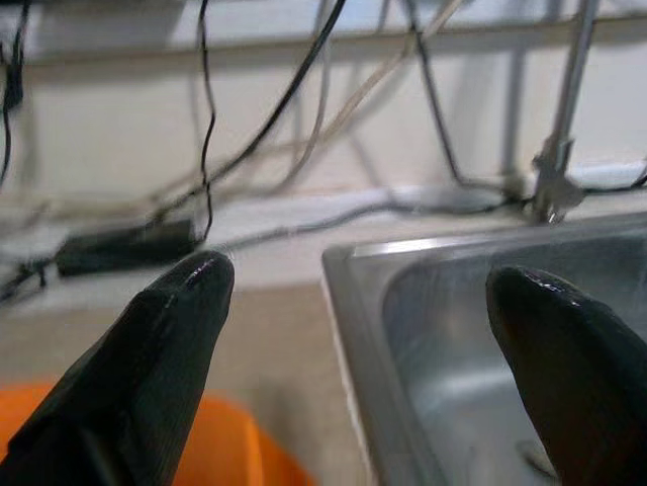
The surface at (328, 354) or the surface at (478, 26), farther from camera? surface at (478, 26)
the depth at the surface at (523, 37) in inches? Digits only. 17.5
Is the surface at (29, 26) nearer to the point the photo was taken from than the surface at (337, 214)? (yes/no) yes
